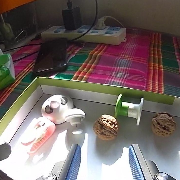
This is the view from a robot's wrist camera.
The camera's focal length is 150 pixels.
[request] Depth ordering question: the tray near (27, 92) in front of point (34, 5) relative to the camera?
[reply] Yes
[request] For point (71, 88) and point (113, 58), which is farther from the camera?
[reply] Point (113, 58)
[request] Camera-to-point (112, 90) range?
[reply] About 7.7 in
[request] Could you estimate how far point (104, 37) is from the camera?
[reply] About 14.4 in
